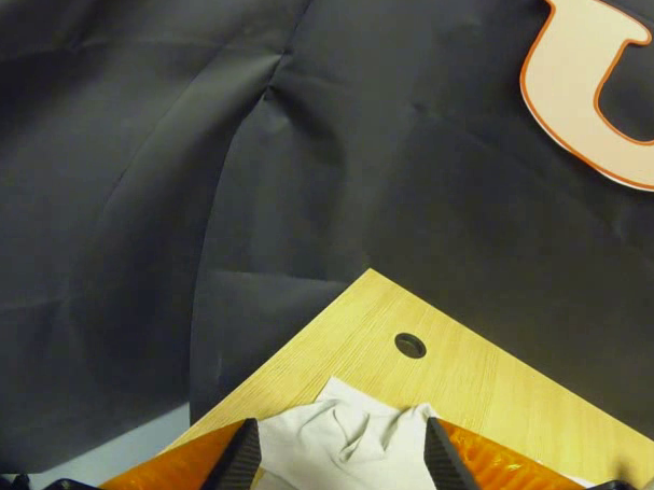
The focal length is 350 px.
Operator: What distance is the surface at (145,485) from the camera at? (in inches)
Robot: ~2.7 inches
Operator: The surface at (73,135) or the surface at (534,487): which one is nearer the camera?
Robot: the surface at (534,487)
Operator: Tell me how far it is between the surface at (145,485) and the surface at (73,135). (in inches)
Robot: ~15.3 inches
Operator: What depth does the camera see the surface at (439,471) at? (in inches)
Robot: ~4.0 inches
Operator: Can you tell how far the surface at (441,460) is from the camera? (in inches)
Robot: ~4.0 inches
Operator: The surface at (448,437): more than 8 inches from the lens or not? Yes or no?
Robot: no
